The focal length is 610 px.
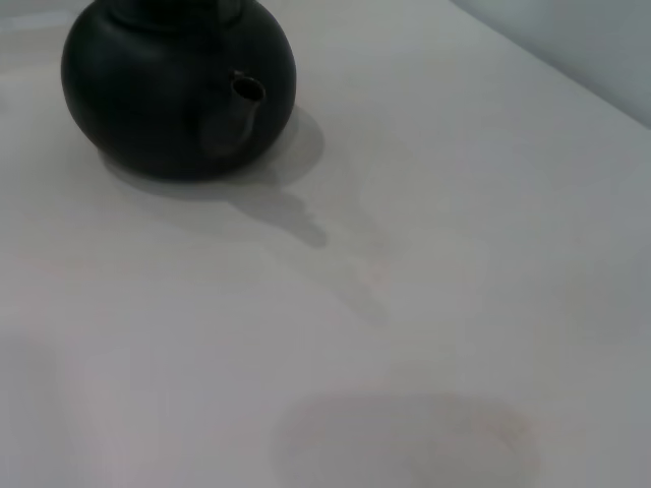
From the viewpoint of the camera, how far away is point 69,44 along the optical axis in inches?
12.80

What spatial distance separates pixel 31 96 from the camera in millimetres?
418

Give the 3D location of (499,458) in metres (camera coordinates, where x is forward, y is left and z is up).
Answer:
(0.238, -0.064, -0.082)

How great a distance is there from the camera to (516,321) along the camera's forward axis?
0.290 metres

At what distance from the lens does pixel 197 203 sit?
13.51 inches

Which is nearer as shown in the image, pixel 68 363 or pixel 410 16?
pixel 68 363

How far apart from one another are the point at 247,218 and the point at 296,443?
138 mm

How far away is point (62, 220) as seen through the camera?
0.327 m

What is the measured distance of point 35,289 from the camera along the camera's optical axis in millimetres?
291

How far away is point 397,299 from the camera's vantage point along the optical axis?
0.297 metres

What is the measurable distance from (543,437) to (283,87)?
0.713 ft

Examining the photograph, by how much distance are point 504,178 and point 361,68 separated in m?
0.158

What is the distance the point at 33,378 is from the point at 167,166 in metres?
0.128

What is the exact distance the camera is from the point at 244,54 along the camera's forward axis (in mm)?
316

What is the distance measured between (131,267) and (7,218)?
0.262ft

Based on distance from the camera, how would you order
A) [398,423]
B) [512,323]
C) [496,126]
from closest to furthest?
[398,423]
[512,323]
[496,126]

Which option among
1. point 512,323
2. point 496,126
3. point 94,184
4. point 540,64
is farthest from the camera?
point 540,64

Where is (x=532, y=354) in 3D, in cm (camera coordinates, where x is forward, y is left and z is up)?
(27.6, -8.9, -4.9)

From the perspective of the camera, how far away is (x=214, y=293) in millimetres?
294

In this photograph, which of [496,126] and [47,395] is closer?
[47,395]

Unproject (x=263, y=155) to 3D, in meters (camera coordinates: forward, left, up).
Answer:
(0.382, 0.042, 0.056)

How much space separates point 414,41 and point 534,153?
0.170 m

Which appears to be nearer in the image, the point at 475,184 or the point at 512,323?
the point at 512,323
